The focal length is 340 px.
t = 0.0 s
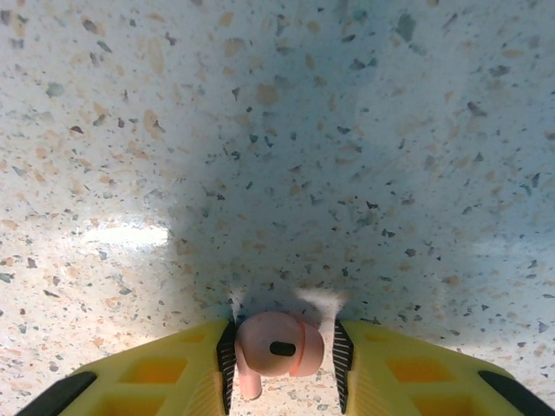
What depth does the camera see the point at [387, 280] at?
about 8.3 centimeters
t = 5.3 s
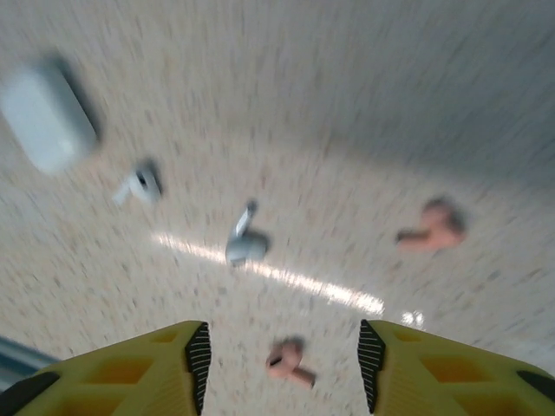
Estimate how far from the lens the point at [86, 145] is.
about 19.6 centimeters
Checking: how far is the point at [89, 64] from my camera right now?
about 19.5 centimeters
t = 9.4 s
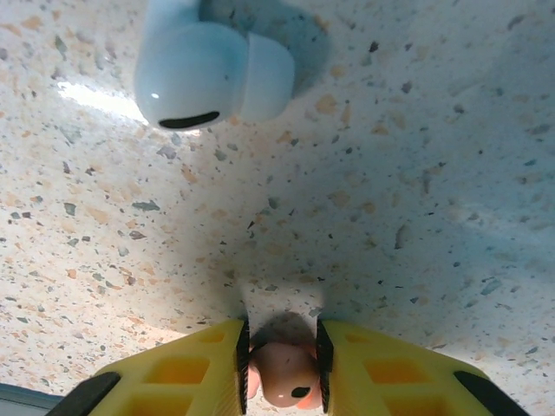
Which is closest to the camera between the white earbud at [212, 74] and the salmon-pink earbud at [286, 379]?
the white earbud
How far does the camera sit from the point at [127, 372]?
about 6.3 centimeters
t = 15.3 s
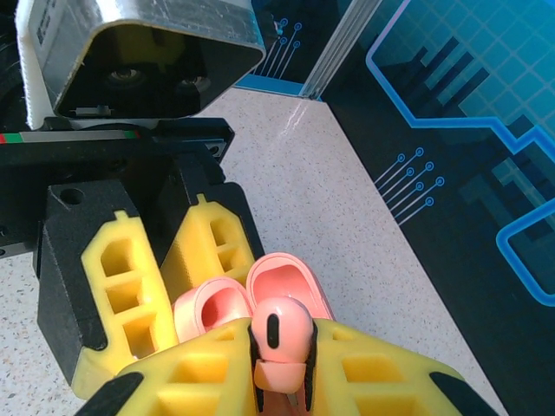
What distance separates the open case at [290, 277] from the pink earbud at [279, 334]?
about 3.0 centimeters
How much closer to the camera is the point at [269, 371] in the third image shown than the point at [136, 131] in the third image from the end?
11.1 centimeters
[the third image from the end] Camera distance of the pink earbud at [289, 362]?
about 19.7 centimeters
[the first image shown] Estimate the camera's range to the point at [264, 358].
about 8.0 centimeters
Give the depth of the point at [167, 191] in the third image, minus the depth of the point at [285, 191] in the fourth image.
-54.8 centimeters
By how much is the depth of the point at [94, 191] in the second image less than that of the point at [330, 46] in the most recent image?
59.6 centimeters
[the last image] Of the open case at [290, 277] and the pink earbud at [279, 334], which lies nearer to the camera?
the pink earbud
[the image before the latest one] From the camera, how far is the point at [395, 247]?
about 7.3 centimeters
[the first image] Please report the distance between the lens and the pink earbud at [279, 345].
about 7.9 centimeters
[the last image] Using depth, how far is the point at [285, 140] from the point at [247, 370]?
about 66.7 centimeters
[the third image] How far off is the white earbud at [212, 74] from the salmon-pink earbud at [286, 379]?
about 7.3 centimeters
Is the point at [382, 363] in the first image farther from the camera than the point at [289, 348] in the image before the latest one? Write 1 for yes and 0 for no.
0
